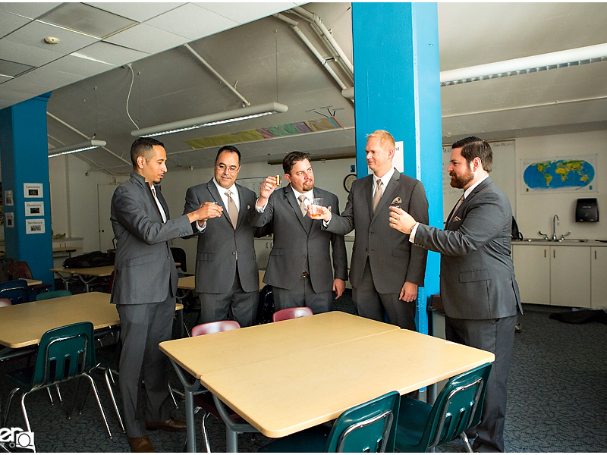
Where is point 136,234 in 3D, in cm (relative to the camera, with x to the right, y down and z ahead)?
(-102, 4, 272)

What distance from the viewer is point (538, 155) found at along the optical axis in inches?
263

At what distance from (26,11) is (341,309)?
5.17 m

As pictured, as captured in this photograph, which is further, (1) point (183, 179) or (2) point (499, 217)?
(1) point (183, 179)

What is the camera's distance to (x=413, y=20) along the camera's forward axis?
10.2 ft

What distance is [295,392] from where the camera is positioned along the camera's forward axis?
1659mm

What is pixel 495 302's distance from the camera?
8.03 feet

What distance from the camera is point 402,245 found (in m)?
2.76

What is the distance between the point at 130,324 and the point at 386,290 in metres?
1.59

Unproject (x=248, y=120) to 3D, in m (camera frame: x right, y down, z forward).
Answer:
(-0.95, -1.85, 7.67)

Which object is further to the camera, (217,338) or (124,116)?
(124,116)

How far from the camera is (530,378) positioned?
3.94 meters

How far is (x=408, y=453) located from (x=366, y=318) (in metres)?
0.96

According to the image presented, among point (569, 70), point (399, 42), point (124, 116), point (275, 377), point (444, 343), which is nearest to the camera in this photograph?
point (275, 377)

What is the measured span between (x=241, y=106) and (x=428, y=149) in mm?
4503

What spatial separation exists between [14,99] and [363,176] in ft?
17.9

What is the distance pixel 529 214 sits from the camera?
686 cm

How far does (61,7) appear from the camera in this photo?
3.51m

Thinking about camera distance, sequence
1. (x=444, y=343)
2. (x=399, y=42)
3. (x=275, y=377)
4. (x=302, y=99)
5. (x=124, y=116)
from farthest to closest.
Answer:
1. (x=124, y=116)
2. (x=302, y=99)
3. (x=399, y=42)
4. (x=444, y=343)
5. (x=275, y=377)

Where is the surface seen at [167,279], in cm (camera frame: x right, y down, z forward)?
(-87, 33, 287)

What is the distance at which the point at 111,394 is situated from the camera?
3089mm

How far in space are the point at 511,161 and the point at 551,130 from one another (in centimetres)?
73
